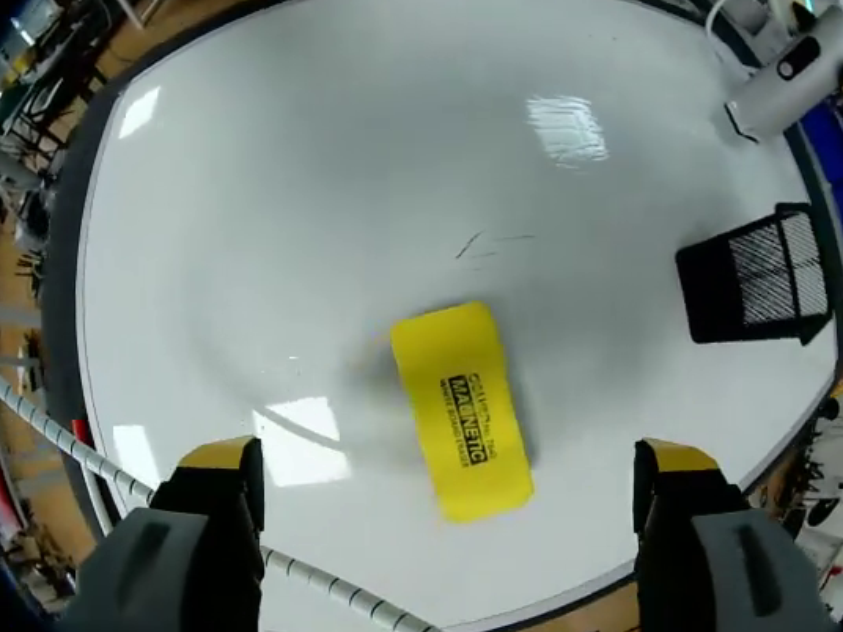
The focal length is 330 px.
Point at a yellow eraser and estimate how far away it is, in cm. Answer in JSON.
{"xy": [449, 352], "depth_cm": 15.1}
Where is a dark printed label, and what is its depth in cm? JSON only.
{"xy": [463, 389], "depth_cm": 14.9}
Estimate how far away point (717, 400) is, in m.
0.189
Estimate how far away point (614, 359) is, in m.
0.185
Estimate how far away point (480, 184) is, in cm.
19.1
